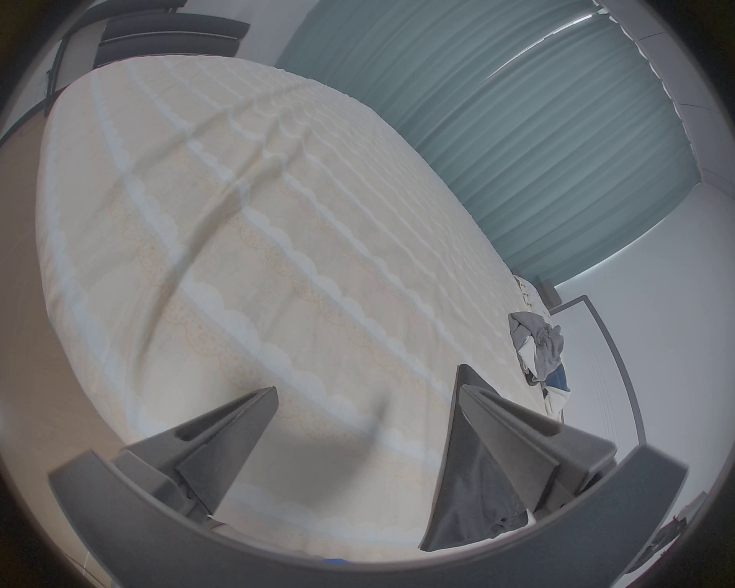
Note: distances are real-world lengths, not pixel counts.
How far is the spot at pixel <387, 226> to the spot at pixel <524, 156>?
~155.2 cm.
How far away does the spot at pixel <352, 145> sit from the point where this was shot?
~36.7 cm.
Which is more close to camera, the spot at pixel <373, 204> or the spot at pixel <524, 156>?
The spot at pixel <373, 204>.
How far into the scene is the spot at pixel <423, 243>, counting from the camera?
~33.9 cm.
